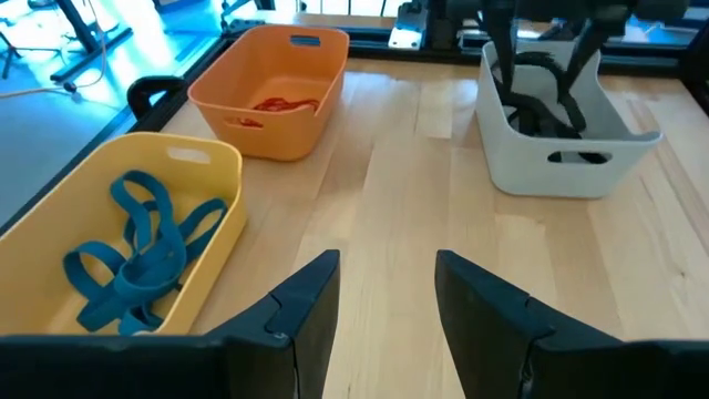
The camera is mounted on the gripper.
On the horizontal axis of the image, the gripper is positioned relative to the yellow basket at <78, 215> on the right.
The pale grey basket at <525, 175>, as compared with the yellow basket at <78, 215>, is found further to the right in the image.
